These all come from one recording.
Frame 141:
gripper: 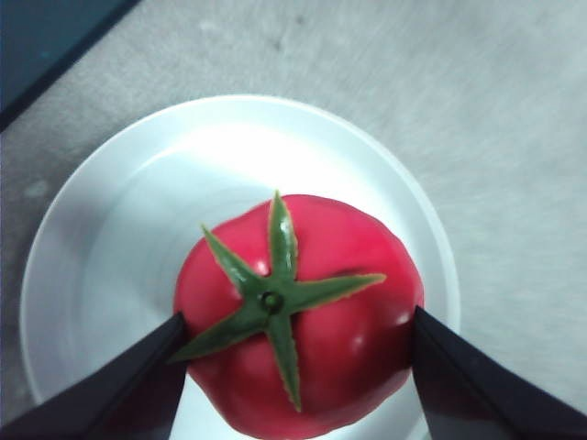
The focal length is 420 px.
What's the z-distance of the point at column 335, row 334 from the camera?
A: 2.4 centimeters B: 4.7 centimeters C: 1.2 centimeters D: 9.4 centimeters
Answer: D
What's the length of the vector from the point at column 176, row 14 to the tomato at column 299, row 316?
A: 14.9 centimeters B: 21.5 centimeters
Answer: B
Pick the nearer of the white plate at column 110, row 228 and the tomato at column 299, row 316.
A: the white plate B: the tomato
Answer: B
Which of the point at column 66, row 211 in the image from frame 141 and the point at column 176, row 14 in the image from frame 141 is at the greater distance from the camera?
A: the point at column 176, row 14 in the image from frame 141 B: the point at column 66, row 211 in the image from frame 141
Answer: A
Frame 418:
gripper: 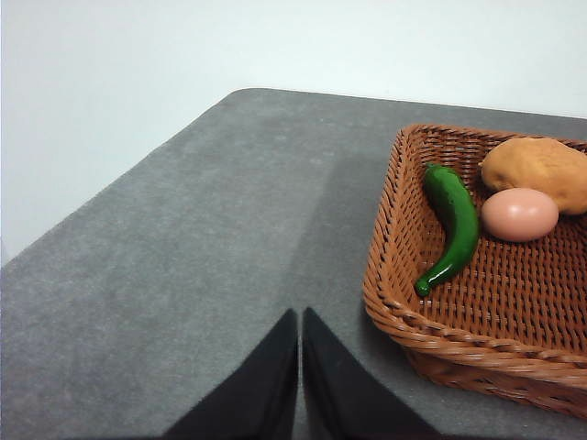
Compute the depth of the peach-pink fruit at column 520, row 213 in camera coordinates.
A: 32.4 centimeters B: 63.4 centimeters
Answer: A
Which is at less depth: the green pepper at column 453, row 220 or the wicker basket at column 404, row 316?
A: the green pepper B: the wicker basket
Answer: B
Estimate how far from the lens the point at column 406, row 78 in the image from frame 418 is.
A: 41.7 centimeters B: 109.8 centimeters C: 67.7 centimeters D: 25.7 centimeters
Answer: C
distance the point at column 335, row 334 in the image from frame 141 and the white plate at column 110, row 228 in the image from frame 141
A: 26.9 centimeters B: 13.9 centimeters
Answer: B
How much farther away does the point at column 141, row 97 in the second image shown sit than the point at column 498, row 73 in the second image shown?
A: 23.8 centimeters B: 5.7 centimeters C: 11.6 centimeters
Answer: C
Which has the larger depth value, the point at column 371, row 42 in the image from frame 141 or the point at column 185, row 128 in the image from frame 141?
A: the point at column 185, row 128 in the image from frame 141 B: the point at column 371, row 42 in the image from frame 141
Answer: B
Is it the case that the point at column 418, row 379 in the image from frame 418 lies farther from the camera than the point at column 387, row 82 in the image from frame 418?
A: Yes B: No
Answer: B
